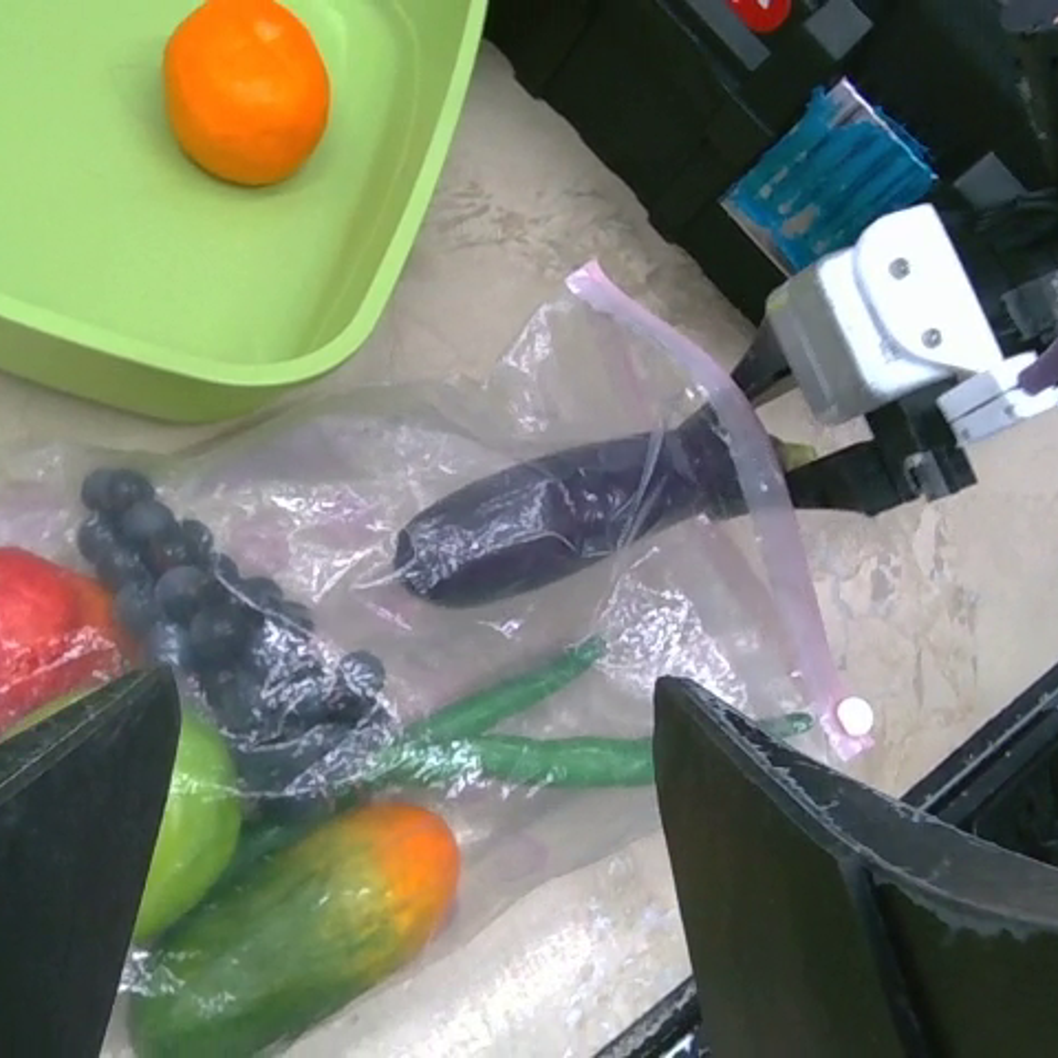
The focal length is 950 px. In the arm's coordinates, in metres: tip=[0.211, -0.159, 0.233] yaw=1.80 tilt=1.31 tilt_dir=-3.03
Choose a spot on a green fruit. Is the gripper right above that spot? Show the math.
Green fruit: at (197, 838)
Spot straight below the gripper: (219, 832)
Gap right in the image ≈ -0.007 m
Gap up in the image ≈ -0.003 m
Image right, in the arm's axes = (cos(yaw), sin(yaw)) = (cos(1.80), sin(1.80)) = (-0.227, 0.974)
Image up, in the arm's axes = (-sin(yaw), cos(yaw)) = (-0.974, -0.227)
Move = gap right × image right + gap up × image up = -0.007 × (-0.227, 0.974) + (-0.003) × (-0.974, -0.227) = (0.005, -0.006) m
Goal = tip + move = (0.211, -0.159) + (0.005, -0.006) = (0.216, -0.165) m
Length of the move = √(0.005² + (-0.006)²) = 0.008 m
Lined up (within 0.02 m)? 0.008 < 0.02, so yes
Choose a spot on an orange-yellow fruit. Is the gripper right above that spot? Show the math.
Orange-yellow fruit: at (243, 65)
Spot straight below the gripper: (219, 832)
Gap right in the image ≈ -0.025 m, after correcting for the viewing angle (in raw pixels, the point is right of the landing spot)
Gap up in the image ≈ 0.321 m
Image right, in the arm's axes = (cos(yaw), sin(yaw)) = (cos(1.80), sin(1.80)) = (-0.227, 0.974)
Image up, in the arm's axes = (-sin(yaw), cos(yaw)) = (-0.974, -0.227)
Move = gap right × image right + gap up × image up = -0.025 × (-0.227, 0.974) + 0.321 × (-0.974, -0.227) = (-0.307, -0.097) m
Goal = tip + move = (0.211, -0.159) + (-0.307, -0.097) = (-0.096, -0.256) m
Length of the move = √((-0.307)² + (-0.097)²) = 0.322 m
Lined up (within 0.02 m)? 0.322 ≥ 0.02, so no
